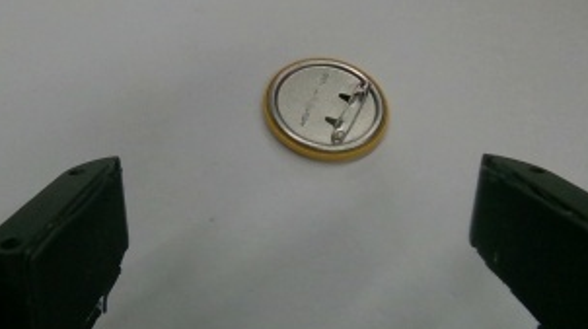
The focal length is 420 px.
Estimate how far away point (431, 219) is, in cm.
13.2
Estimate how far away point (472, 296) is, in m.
0.12
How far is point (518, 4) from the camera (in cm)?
18.9
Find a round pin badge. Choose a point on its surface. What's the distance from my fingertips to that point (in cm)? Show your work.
Where the fingertips would meet: pixel (291, 180), depth ≈ 11.4 cm
Round pin badge: pixel (326, 104), depth ≈ 15.5 cm
Forward = object depth - fingertip depth = 15.5 - 11.4 = 4.1 cm
Right of the fingertips ≈ 1.6 cm
Down from the fingertips ≈ -2.5 cm
Total distance = sqrt(forward^2 + right^2 + down^2) = sqrt(4.1^2 + 1.6^2 + (-2.5)^2) = 5.1 cm
